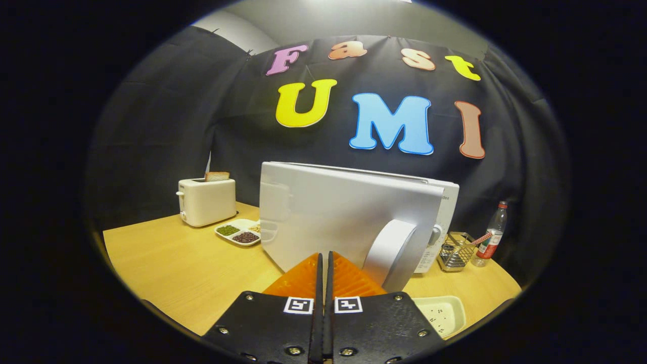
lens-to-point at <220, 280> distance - 0.217 meters.
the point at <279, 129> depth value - 0.703 meters.
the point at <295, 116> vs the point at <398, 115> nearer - The point at <398, 115>.
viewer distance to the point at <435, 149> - 0.529 meters.
